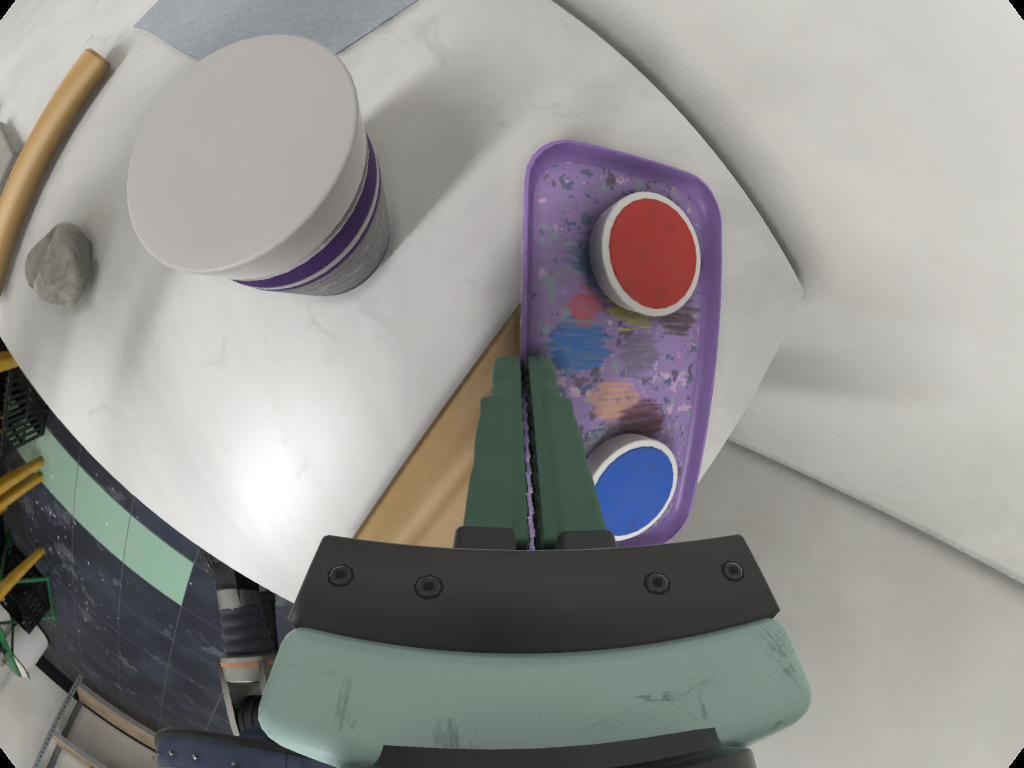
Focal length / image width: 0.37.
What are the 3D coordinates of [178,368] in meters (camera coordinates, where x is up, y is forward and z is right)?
(0.009, 0.158, -0.192)

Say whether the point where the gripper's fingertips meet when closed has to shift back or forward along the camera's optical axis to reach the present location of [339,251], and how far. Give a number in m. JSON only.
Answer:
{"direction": "back", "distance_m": 0.071}

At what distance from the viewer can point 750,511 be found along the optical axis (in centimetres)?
79.0

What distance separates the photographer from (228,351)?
0.17 meters

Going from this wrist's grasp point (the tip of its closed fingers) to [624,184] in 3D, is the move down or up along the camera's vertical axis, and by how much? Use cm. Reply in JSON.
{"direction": "up", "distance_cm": 9.6}

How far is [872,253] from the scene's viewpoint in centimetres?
18.4

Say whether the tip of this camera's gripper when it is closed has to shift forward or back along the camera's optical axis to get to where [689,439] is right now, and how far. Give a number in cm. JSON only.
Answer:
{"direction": "forward", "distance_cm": 4.2}

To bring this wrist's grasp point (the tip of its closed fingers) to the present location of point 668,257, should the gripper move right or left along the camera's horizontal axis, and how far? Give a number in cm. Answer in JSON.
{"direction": "right", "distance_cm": 6.9}

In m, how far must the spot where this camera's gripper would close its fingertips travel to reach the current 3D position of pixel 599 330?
0.04

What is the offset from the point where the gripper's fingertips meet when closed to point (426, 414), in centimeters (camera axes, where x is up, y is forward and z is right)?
(-2.2, 3.6, -5.2)

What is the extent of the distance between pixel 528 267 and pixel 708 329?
112 mm

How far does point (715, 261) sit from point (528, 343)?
0.12 meters

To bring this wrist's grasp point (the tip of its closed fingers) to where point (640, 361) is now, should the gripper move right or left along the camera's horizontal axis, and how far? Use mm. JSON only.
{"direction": "right", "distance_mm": 62}

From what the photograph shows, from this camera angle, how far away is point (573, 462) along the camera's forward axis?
0.10 metres

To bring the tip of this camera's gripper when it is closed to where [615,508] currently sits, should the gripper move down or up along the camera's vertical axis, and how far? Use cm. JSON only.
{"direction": "down", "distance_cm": 6.8}

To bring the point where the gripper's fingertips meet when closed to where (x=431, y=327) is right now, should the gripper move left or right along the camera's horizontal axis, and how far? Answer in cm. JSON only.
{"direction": "left", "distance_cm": 4.7}

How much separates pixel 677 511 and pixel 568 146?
0.22m

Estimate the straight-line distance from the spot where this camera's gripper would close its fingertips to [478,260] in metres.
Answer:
0.07

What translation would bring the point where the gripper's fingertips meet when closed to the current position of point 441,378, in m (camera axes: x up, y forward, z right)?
(-0.002, 0.035, -0.043)

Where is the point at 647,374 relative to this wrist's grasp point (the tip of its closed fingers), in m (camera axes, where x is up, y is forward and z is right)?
(0.000, 0.024, 0.067)
